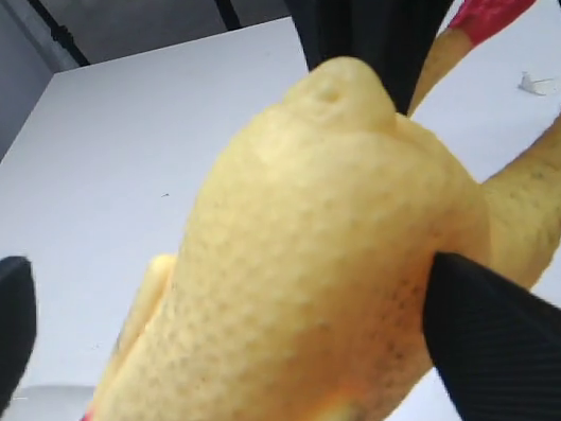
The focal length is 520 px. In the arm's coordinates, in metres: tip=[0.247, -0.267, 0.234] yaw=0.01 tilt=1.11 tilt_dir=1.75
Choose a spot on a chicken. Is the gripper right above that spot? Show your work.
Chicken: at (273, 337)
Where the gripper would land: (234, 312)
Error right in the image ≈ 0.014 m
Error up in the image ≈ -0.017 m
Image right, in the arm's axes = (cos(yaw), sin(yaw)) = (cos(0.01), sin(0.01)) = (1.000, 0.010)
Image up, in the arm's axes = (-sin(yaw), cos(yaw)) = (-0.010, 1.000)
Move = error right × image right + error up × image up = 0.014 × (1.000, 0.010) + (-0.017) × (-0.010, 1.000) = (0.014, -0.017) m
Goal = tip + move = (0.247, -0.267) + (0.014, -0.017) = (0.261, -0.284) m
Length of the move = √(0.014² + (-0.017)²) = 0.022 m
Lined up (within 0.02 m)? 0.022 ≥ 0.02, so no
